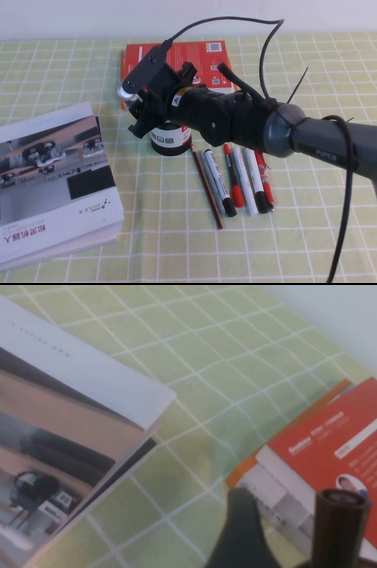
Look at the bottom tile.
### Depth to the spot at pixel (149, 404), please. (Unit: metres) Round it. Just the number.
0.29

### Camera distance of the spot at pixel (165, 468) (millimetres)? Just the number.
288

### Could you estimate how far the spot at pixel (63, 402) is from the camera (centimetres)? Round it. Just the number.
26

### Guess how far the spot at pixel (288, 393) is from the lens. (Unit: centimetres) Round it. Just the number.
40

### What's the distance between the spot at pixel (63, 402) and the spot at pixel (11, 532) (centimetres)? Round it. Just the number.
9

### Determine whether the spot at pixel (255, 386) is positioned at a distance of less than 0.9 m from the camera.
yes

